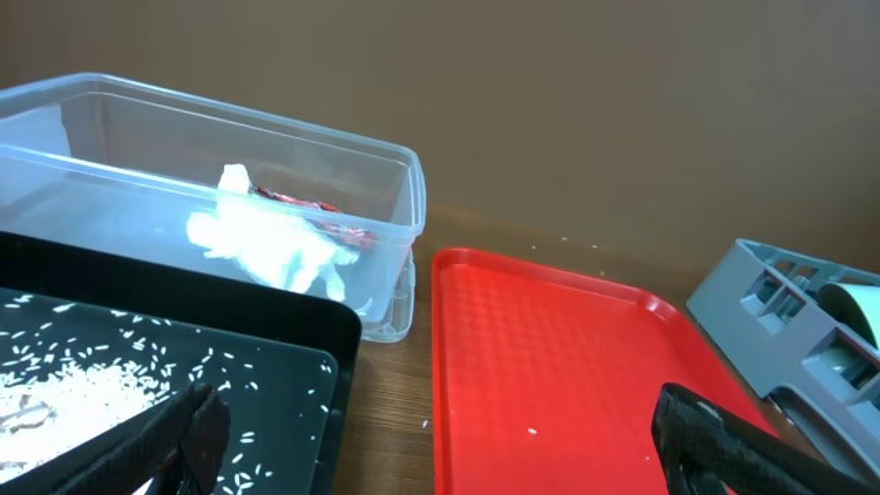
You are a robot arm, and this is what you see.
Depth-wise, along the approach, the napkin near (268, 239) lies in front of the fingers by 213 mm.
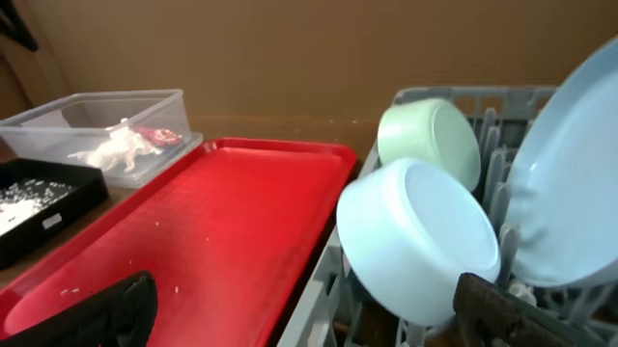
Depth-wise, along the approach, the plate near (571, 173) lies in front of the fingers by 165 mm.
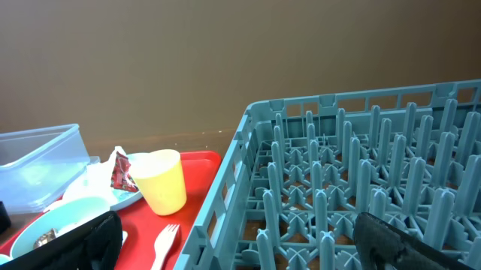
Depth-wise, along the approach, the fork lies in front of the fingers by 160 mm.
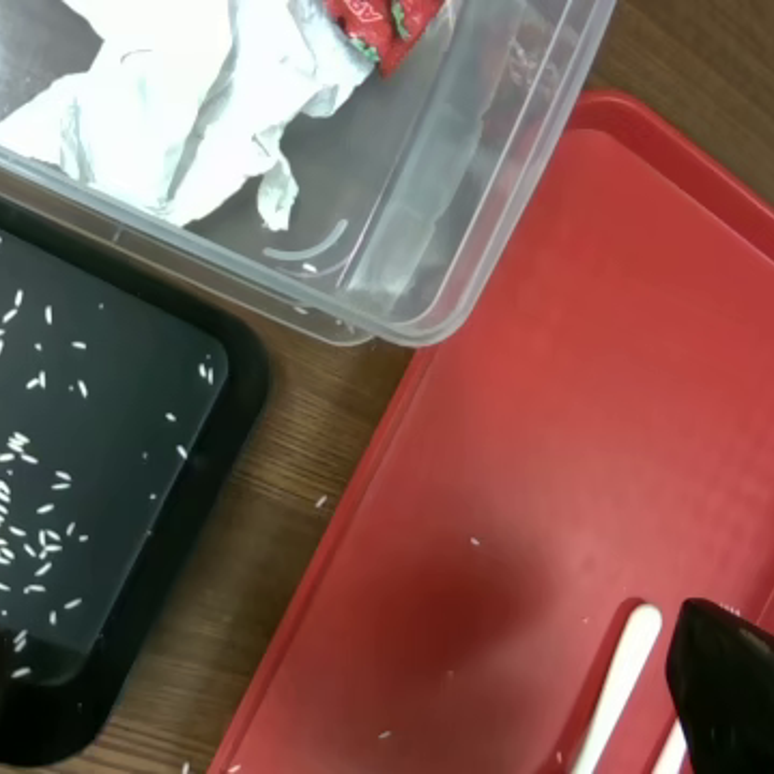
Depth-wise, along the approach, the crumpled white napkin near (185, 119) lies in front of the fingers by 194 mm.
